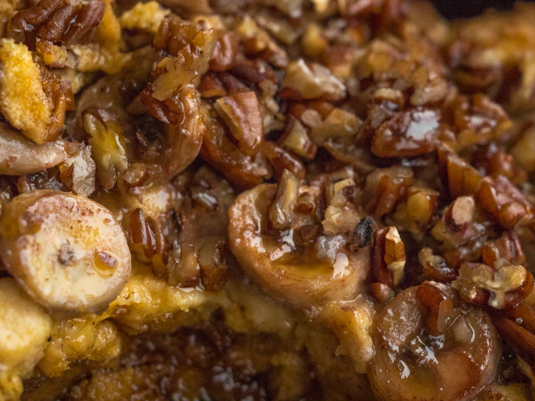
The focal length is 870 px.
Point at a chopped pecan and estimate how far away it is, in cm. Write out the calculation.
Position in the image: (58, 19)
Endpoints: (4, 32), (105, 6)
Span in pixels = √((105 - 4)² + (32 - 6)²) = 104 px
True span ≈ 2.1 cm
Depth = focal length · true span / span in pixels = 870 · 2.1 / 104 = 17.6 cm
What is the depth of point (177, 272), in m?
0.179
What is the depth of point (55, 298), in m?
0.161
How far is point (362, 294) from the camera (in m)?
0.183
